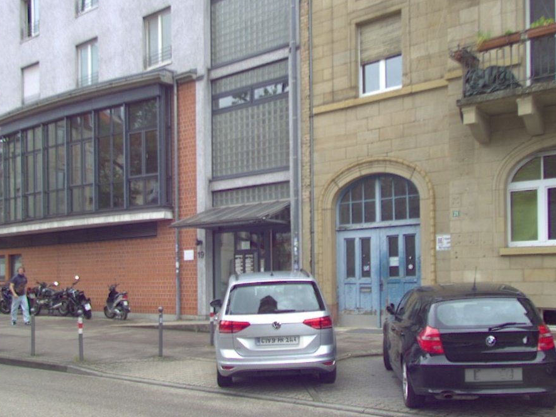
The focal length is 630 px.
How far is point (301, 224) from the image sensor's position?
53.9 ft

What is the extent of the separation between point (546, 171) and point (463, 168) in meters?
1.56

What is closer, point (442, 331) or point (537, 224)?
point (442, 331)

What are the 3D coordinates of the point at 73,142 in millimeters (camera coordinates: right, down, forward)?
(-7520, -2347, 22877)

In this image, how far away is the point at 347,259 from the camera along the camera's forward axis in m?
16.0

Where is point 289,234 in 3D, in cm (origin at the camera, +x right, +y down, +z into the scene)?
(32, 76, 1908)

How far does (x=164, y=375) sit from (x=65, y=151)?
42.6 ft

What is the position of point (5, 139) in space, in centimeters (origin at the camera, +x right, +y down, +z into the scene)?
(-1046, -258, 2365)

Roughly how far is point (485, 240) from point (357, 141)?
13.1 ft

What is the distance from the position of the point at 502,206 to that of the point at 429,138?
7.66ft

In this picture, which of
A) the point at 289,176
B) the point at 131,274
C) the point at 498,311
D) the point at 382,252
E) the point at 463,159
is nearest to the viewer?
the point at 498,311

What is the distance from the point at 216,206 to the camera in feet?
61.4

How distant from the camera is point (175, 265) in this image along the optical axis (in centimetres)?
1894

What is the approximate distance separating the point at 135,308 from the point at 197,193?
4456 millimetres

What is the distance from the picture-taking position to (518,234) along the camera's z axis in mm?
13451

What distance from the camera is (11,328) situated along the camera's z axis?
18.3 metres

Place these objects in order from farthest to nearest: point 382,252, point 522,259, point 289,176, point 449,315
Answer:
1. point 289,176
2. point 382,252
3. point 522,259
4. point 449,315

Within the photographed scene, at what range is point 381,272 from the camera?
15.3m

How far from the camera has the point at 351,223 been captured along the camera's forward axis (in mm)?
15792

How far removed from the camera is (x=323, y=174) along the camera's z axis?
16137 millimetres

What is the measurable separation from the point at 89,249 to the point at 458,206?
514 inches

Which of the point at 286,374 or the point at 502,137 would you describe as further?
the point at 502,137

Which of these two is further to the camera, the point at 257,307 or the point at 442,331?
the point at 257,307
